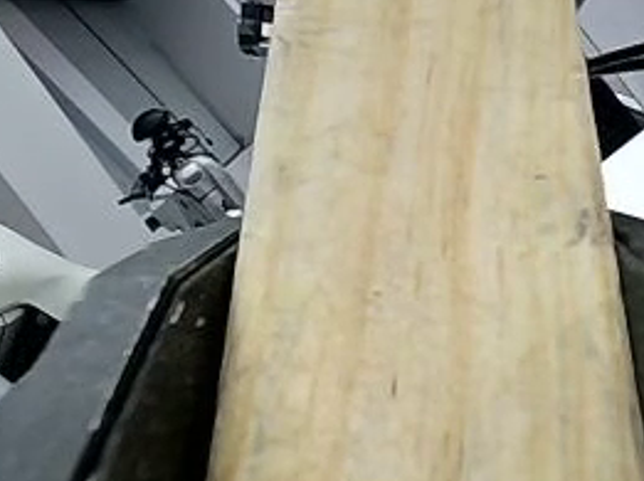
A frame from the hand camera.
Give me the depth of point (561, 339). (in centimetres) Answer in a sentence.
The estimated depth of point (561, 339) from the camera is 7.1 centimetres.
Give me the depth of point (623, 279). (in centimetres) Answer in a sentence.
The estimated depth of point (623, 279) from the camera is 7.5 centimetres.
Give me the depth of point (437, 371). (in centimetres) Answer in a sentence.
The estimated depth of point (437, 371) from the camera is 7.1 centimetres.
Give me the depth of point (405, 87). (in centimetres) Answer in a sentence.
The estimated depth of point (405, 87) from the camera is 9.0 centimetres.
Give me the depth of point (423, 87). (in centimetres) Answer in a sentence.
The estimated depth of point (423, 87) from the camera is 8.9 centimetres.
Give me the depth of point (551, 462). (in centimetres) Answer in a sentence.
The estimated depth of point (551, 462) from the camera is 6.6 centimetres.
